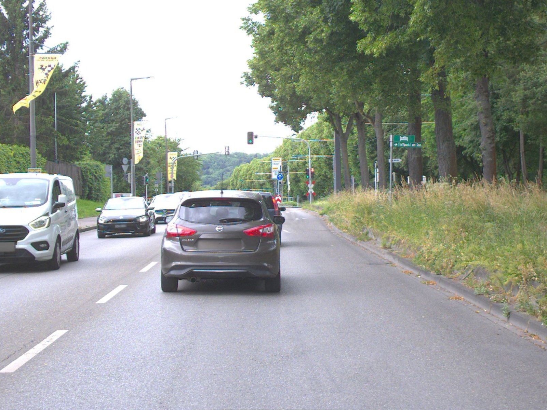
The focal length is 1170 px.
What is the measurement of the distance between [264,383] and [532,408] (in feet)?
7.14

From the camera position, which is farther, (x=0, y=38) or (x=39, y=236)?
(x=0, y=38)

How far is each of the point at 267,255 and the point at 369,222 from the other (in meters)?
20.6

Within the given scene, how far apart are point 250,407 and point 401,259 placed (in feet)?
55.4

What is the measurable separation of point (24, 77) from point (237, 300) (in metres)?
62.1

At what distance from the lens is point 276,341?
1200 cm

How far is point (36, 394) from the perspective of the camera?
8752 millimetres

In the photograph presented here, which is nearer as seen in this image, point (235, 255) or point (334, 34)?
point (235, 255)

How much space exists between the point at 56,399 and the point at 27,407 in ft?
1.16

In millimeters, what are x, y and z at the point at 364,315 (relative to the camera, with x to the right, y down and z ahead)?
(1127, 1354, 14489)

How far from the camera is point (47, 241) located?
23255 mm

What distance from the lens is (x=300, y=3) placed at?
30.4m

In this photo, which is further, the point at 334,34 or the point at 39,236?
the point at 334,34

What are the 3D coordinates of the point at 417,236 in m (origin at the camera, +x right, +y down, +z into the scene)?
(3.25, 0.71, 26.45)

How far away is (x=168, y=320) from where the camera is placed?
13.8m

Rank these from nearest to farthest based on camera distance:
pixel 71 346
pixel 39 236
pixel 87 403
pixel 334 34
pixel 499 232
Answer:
pixel 87 403 < pixel 71 346 < pixel 499 232 < pixel 39 236 < pixel 334 34

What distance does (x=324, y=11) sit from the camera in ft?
112

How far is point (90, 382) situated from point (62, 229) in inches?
569

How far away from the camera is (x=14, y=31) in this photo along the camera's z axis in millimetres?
74734

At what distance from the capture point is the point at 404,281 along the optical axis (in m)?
19.7

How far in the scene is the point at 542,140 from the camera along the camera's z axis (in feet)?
252

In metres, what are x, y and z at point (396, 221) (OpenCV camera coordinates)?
(3.15, 0.43, 29.97)

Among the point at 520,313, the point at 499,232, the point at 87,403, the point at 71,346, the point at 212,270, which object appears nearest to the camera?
the point at 87,403
